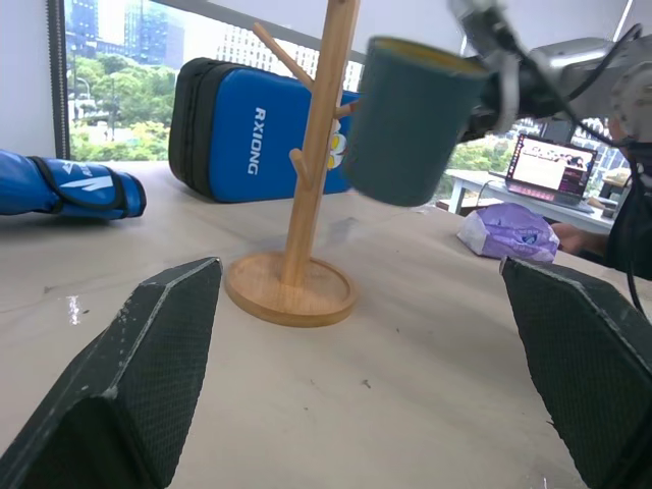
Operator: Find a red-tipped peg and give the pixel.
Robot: Red-tipped peg not found
